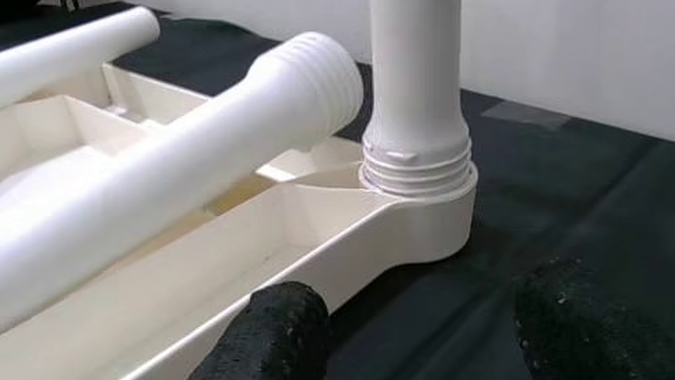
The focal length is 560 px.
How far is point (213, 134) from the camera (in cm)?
25.6
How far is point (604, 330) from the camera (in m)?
0.073
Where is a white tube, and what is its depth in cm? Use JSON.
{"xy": [301, 92], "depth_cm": 28.2}
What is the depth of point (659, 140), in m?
0.430
